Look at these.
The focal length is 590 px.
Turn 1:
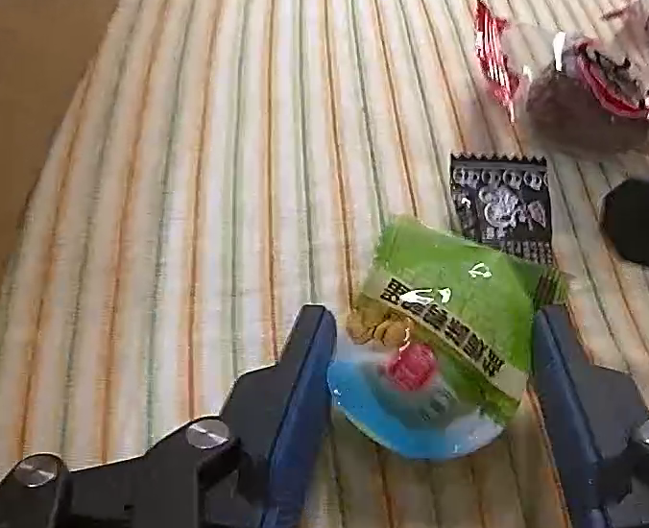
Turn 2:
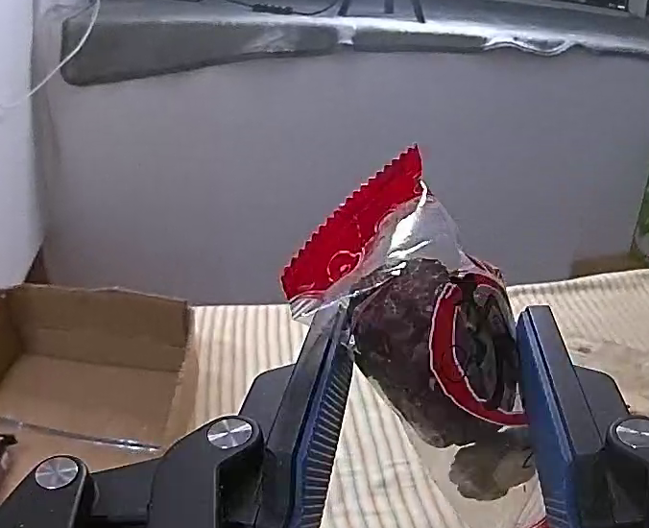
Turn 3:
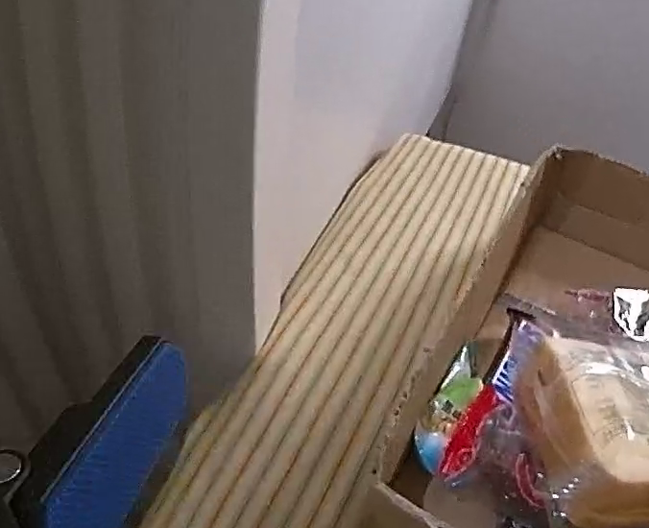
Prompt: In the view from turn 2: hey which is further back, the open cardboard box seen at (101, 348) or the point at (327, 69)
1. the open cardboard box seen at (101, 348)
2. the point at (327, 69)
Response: 2. the point at (327, 69)

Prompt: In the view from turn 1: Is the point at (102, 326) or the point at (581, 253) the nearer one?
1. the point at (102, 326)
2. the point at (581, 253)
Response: 1. the point at (102, 326)

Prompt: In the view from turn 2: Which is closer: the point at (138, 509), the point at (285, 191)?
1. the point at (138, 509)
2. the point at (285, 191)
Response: 1. the point at (138, 509)

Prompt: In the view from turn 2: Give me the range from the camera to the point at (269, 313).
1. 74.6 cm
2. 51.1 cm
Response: 2. 51.1 cm

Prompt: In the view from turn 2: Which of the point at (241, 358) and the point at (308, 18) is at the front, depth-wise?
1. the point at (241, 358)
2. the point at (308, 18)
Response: 1. the point at (241, 358)

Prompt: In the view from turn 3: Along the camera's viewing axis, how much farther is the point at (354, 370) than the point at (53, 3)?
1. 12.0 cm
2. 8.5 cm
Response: 2. 8.5 cm

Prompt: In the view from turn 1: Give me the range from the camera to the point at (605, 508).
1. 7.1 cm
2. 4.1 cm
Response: 1. 7.1 cm

